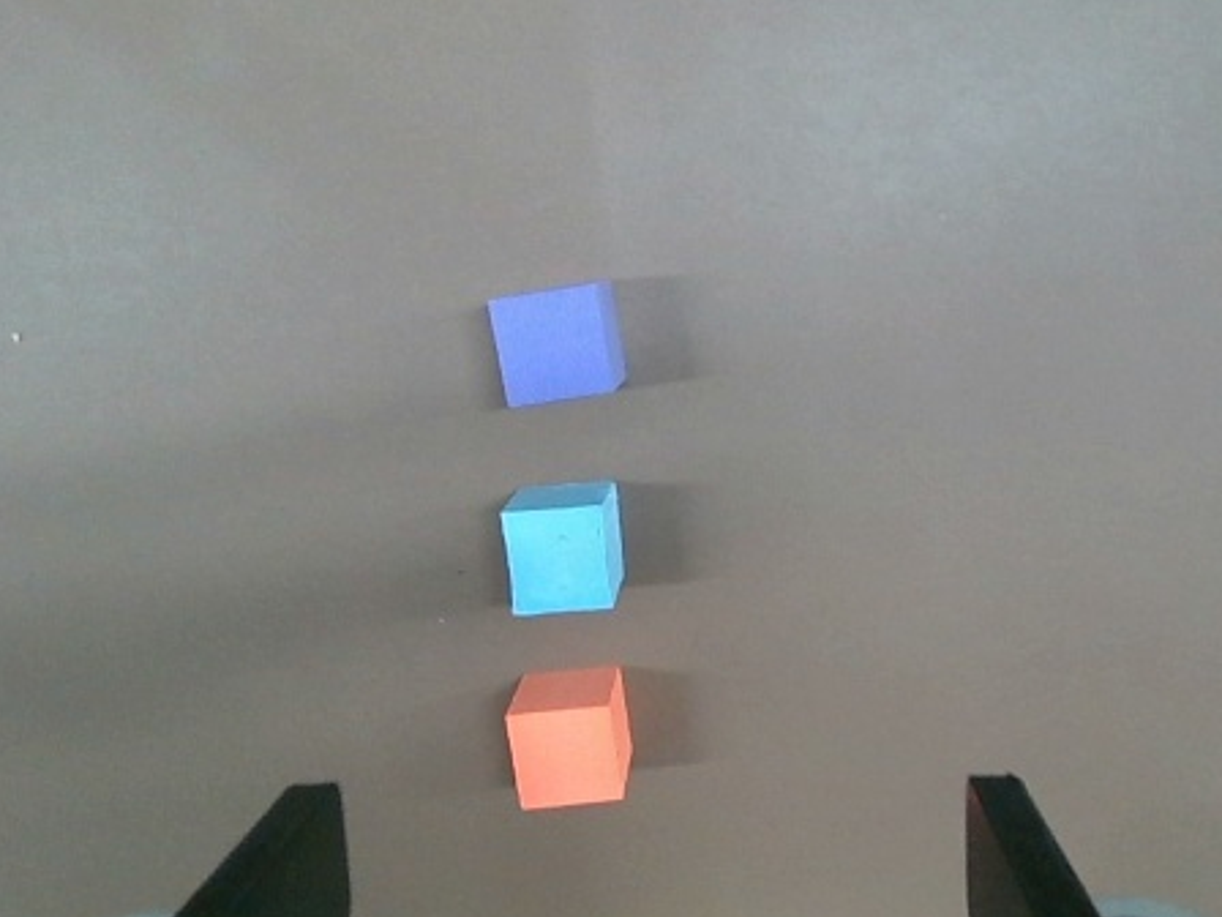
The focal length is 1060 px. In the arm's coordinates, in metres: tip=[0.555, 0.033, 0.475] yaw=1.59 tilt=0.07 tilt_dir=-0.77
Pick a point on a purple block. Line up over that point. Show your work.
Purple block: at (557, 345)
Where the gripper would land: (739, 381)
Gap right in the image ≈ -0.096 m
Gap up in the image ≈ 0.029 m
Image right, in the arm's axes = (cos(yaw), sin(yaw)) = (cos(1.59), sin(1.59)) = (-0.019, 1.000)
Image up, in the arm's axes = (-sin(yaw), cos(yaw)) = (-1.000, -0.019)
Move = gap right × image right + gap up × image up = -0.096 × (-0.019, 1.000) + 0.029 × (-1.000, -0.019) = (-0.027, -0.097) m
New position = tip + move = (0.555, 0.033) + (-0.027, -0.097) = (0.528, -0.064) m
Distance to move = √((-0.027)² + (-0.097)²) = 0.101 m
Lined up before moving (within 0.02 m)? 0.101 ≥ 0.02, so no
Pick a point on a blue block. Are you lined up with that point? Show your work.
Blue block: at (565, 547)
Where the gripper would land: (739, 381)
Gap right in the image ≈ -0.095 m
Gap up in the image ≈ -0.083 m
Image right, in the arm's axes = (cos(yaw), sin(yaw)) = (cos(1.59), sin(1.59)) = (-0.019, 1.000)
Image up, in the arm's axes = (-sin(yaw), cos(yaw)) = (-1.000, -0.019)
Move = gap right × image right + gap up × image up = -0.095 × (-0.019, 1.000) + (-0.083) × (-1.000, -0.019) = (0.085, -0.093) m
New position = tip + move = (0.555, 0.033) + (0.085, -0.093) = (0.640, -0.060) m
Distance to move = √(0.085² + (-0.093)²) = 0.126 m
Lined up (within 0.02 m)? 0.126 ≥ 0.02, so no
